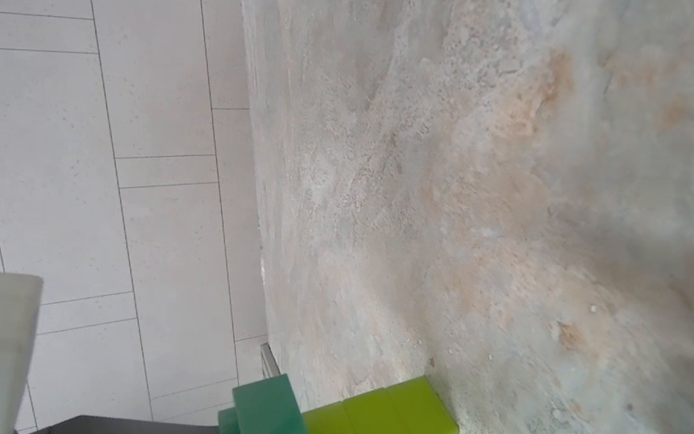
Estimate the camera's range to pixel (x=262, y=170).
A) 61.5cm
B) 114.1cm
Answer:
A
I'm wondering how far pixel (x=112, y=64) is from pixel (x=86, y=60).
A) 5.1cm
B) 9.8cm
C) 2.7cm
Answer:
C
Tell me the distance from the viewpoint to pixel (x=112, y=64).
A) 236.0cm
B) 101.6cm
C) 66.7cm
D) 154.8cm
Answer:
C
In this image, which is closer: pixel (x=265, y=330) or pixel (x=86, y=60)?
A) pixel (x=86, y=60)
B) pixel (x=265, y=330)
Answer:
A
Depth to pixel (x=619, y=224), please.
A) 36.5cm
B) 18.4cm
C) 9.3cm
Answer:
C
